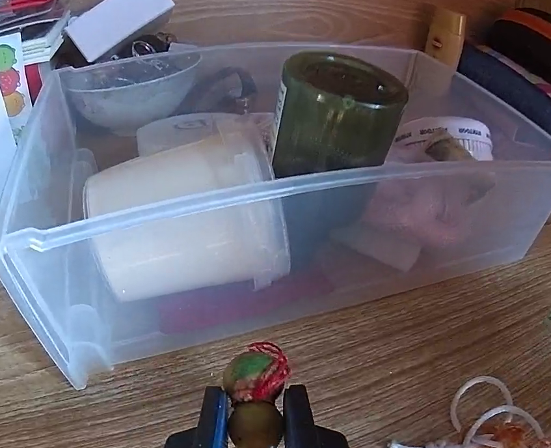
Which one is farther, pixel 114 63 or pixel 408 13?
pixel 408 13

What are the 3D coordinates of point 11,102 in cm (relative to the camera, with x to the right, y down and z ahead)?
(-16.1, -8.4, 20.4)

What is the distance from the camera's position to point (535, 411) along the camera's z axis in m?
0.136

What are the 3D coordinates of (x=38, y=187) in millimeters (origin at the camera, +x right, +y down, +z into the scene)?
(-86, -17, 129)

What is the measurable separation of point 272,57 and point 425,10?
26.4cm

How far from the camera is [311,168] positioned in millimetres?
127

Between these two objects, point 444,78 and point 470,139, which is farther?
point 444,78

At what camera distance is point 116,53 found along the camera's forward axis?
0.833 ft

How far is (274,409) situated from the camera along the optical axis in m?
0.106

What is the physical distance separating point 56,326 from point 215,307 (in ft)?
0.184

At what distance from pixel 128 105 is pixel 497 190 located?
0.698 feet

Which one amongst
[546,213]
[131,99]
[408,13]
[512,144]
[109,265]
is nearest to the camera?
[109,265]

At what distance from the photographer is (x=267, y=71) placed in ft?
0.822

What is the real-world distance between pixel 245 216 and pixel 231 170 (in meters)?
0.025

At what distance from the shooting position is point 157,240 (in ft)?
0.352

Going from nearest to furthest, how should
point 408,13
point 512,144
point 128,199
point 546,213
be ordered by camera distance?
1. point 128,199
2. point 546,213
3. point 512,144
4. point 408,13

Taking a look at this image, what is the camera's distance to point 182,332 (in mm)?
143

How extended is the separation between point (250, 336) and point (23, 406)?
101 mm

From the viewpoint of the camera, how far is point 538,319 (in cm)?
17.8

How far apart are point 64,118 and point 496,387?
269 mm

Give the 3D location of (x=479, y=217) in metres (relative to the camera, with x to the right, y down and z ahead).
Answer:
(0.090, -0.006, 0.161)

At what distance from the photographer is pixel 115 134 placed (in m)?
0.244

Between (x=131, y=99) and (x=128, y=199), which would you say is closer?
(x=128, y=199)
